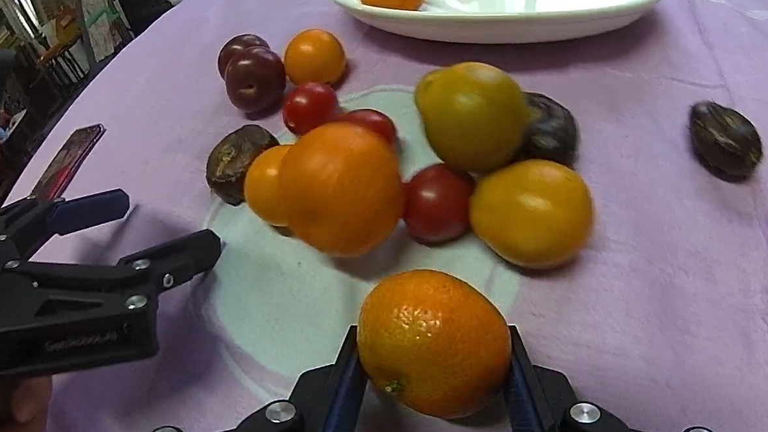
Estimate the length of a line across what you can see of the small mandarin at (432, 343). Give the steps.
Physical span ≈ 3.6 cm
Edges: (401, 404), (465, 281)
Span in the image = √((465 − 401)² + (404 − 281)²) = 139 px
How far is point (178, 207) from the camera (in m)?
0.191
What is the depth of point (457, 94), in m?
0.124
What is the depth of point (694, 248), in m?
0.133
